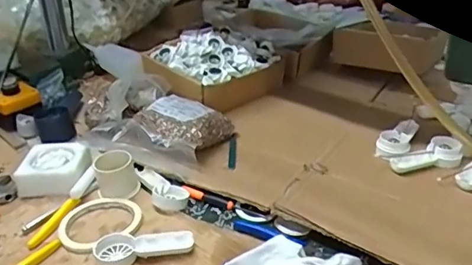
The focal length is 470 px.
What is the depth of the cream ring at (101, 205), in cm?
59.3
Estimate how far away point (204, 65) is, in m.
0.837
